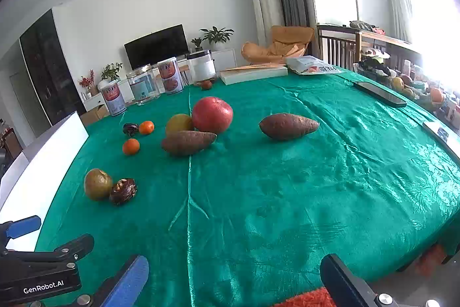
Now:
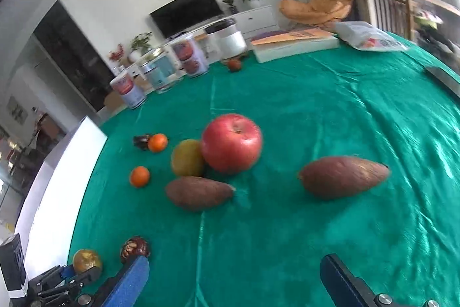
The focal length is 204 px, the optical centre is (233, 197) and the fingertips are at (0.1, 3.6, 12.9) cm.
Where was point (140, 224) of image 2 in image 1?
[131, 175]
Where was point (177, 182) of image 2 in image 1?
[173, 134]
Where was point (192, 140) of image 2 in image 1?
[183, 114]
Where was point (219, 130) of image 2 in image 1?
[205, 103]
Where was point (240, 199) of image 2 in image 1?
[219, 147]
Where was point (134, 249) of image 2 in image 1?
[123, 187]
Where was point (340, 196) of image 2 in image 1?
[288, 139]
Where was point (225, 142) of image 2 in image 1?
[210, 108]
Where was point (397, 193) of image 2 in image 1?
[327, 137]
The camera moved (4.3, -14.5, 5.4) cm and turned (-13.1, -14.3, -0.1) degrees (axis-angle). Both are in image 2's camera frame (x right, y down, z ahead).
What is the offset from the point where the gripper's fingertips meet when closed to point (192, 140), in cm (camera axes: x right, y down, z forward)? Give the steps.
Match in image 1: (183, 114)
Lens distortion: too large to triangulate
Estimated depth ≈ 24.2 cm
Right of the camera ≈ -5.1 cm
Down from the camera ≈ -7.0 cm
Offset = (right, down, depth) - fingertips = (-5.1, -7.0, 24.2) - (0.1, 3.6, 12.9) = (-5.2, -10.6, 11.3) cm
Would the fingertips close on that exact spot? no
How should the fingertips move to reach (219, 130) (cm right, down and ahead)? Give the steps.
Match in image 1: (205, 103)
Lens distortion: too large to triangulate
Estimated depth ≈ 20.1 cm
Right of the camera ≈ -1.5 cm
Down from the camera ≈ -6.8 cm
Offset = (right, down, depth) - fingertips = (-1.5, -6.8, 20.1) - (0.1, 3.6, 12.9) = (-1.6, -10.4, 7.2) cm
Would the fingertips close on that exact spot? no
